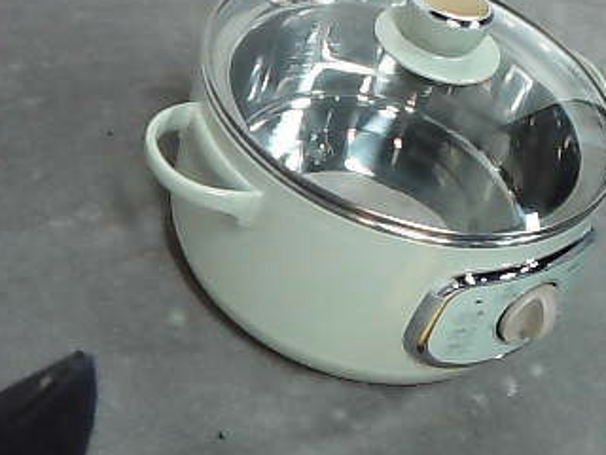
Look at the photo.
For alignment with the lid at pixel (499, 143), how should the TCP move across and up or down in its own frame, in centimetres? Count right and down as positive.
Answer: (+7.5, +9.0)
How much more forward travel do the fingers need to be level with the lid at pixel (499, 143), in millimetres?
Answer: 429
